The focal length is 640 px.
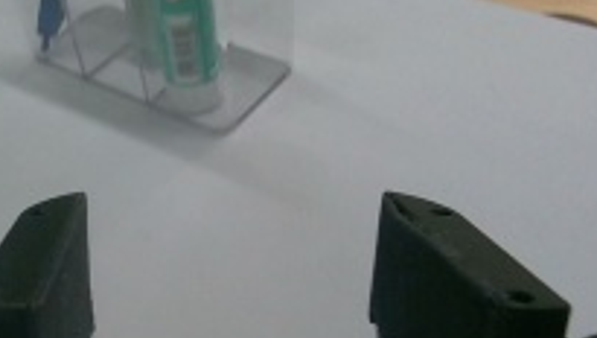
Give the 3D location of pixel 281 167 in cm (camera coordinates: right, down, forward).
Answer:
(-0.8, 0.0, 26.0)

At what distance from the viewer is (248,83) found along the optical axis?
27.0 centimetres

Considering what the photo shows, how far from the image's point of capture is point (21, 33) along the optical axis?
1.097 feet

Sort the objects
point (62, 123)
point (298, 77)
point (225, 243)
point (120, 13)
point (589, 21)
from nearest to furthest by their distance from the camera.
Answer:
point (225, 243) < point (120, 13) < point (62, 123) < point (298, 77) < point (589, 21)

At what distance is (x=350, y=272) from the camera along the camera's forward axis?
224 millimetres

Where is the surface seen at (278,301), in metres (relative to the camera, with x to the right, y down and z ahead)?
(-0.007, 0.045, 0.214)

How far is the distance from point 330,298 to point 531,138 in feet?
0.371

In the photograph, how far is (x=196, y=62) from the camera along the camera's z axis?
0.815ft

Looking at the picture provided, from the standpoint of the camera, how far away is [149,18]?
9.65 inches

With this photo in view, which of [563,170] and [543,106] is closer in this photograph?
[563,170]

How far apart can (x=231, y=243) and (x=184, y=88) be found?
72 mm

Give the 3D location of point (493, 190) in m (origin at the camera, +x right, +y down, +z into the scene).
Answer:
(0.070, 0.009, 0.253)

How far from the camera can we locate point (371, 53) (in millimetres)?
315

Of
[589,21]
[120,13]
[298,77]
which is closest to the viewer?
[120,13]

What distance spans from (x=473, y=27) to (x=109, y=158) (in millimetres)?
186

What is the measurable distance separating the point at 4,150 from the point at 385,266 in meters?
0.223

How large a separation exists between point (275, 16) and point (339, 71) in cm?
4.9

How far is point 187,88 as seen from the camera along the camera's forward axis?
262 millimetres

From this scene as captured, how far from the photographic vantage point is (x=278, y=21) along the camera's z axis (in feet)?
0.893

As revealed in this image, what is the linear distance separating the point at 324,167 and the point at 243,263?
0.188 feet

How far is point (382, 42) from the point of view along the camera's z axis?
1.055ft

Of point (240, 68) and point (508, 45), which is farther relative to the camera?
point (508, 45)

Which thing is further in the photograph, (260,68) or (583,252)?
(260,68)
